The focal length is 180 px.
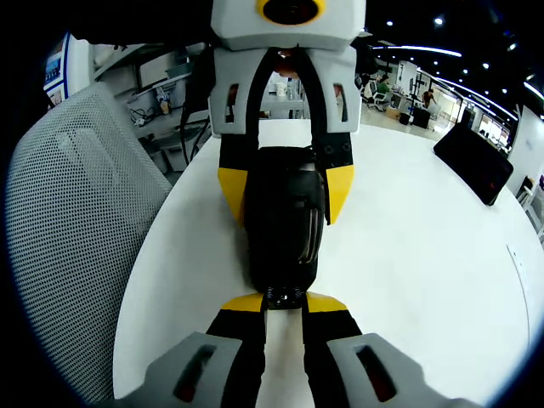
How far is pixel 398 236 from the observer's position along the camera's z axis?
162 millimetres

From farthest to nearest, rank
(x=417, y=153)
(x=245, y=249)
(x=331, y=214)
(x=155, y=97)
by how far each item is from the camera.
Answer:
(x=155, y=97)
(x=417, y=153)
(x=245, y=249)
(x=331, y=214)

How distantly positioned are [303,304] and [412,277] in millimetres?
117

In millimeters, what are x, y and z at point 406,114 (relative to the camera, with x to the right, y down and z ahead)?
(3003, -2227, 3012)

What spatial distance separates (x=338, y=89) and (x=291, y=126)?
319 mm

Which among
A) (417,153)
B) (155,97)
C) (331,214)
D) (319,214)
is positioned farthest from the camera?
(155,97)

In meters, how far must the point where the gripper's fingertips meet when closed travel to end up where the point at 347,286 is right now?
0.052

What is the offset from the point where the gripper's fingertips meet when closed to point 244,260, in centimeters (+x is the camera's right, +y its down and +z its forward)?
(-3.4, -1.7, 2.4)

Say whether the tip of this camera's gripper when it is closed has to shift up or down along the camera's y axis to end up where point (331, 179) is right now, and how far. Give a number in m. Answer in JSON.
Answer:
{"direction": "up", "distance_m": 0.081}

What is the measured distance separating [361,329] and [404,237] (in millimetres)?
112

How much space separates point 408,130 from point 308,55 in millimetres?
4148

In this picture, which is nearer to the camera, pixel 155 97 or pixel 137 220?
pixel 137 220

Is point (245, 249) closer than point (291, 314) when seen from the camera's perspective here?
No

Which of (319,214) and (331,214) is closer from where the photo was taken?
(319,214)

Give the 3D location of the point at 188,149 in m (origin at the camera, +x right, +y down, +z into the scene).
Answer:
(-0.659, -0.435, 1.143)

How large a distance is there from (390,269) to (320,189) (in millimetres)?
109

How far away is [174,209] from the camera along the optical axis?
196 millimetres

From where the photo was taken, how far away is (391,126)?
2.802 metres

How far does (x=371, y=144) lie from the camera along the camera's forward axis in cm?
33.6

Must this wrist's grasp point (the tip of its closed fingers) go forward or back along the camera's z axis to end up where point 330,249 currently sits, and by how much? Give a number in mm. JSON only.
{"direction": "forward", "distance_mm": 31}

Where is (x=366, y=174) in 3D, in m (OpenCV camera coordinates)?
(0.132, -0.052, 0.246)

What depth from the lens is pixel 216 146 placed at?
31.8 centimetres

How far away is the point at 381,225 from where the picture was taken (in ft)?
0.573

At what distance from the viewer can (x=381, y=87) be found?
11.080 feet

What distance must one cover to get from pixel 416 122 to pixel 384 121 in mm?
1271

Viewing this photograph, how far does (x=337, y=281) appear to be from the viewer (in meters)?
0.133

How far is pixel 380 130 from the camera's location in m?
0.419
